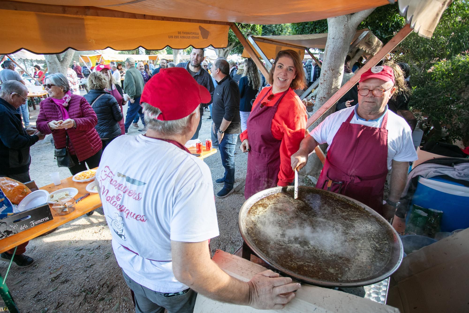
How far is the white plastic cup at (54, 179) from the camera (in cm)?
271.1
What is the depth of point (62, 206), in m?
2.242
